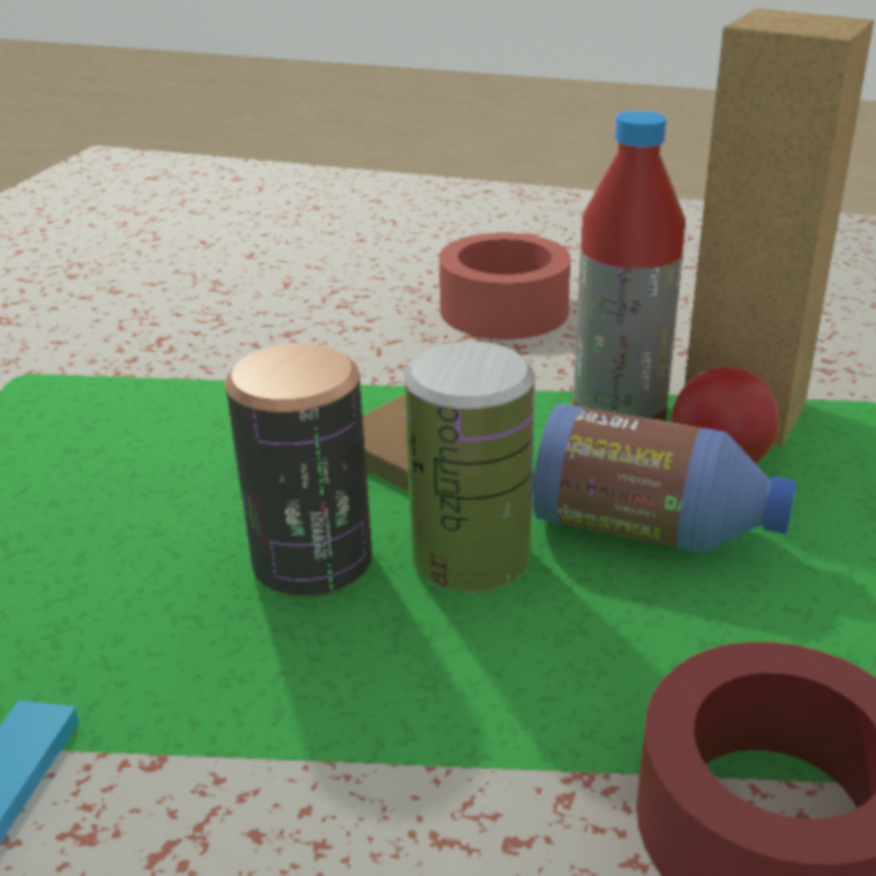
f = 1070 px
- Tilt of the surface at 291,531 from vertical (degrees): 0°
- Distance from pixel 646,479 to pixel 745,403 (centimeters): 10.2 cm
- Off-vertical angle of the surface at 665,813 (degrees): 0°
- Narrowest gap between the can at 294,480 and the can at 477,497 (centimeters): 2.2 cm
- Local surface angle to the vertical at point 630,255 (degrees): 0°
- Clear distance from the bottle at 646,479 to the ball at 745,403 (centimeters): 1.6 cm
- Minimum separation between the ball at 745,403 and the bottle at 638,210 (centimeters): 2.0 cm
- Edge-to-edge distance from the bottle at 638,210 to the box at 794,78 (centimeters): 0.9 cm
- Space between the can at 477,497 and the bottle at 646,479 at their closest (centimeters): 0.5 cm
